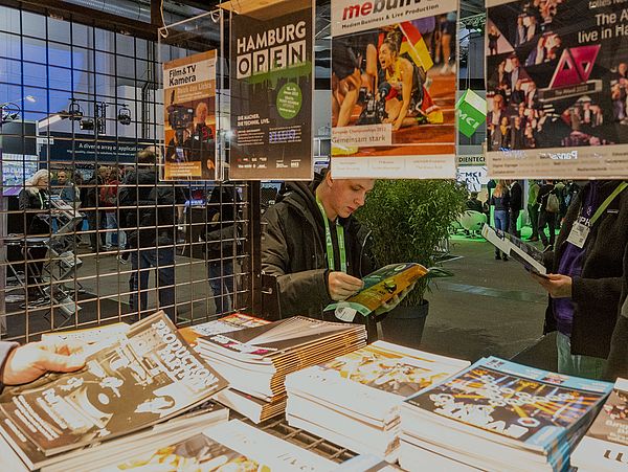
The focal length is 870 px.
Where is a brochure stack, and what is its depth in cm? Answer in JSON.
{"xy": [363, 396], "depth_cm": 141.5}
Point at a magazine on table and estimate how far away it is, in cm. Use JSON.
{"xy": [513, 403], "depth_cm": 134.2}
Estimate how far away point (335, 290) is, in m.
2.04
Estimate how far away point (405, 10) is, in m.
1.51
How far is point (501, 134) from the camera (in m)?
1.43
